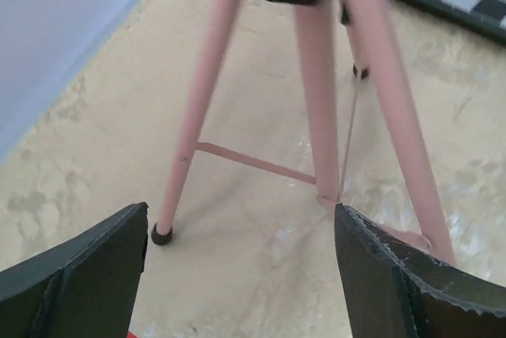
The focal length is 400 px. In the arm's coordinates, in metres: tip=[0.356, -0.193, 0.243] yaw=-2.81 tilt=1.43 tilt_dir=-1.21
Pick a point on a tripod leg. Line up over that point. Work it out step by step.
Tripod leg: at (215, 45)
Spot straight below the gripper: (303, 328)
Gap right in the picture ~ -0.015 m
Gap up in the picture ~ 0.092 m
Picture right, in the arm's axes = (cos(yaw), sin(yaw)) = (cos(-2.81), sin(-2.81)) = (-0.946, -0.326)
Picture up, in the arm's axes = (-sin(yaw), cos(yaw)) = (0.326, -0.946)
Move = gap right * picture right + gap up * picture up = -0.015 * (-0.946, -0.326) + 0.092 * (0.326, -0.946) = (0.044, -0.082) m
Goal = tip + move = (0.356, -0.193) + (0.044, -0.082) = (0.400, -0.275) m
Distance to move = sqrt(0.044**2 + (-0.082)**2) = 0.093 m
Lined up already (within 0.02 m)? 0.093 >= 0.02, so no
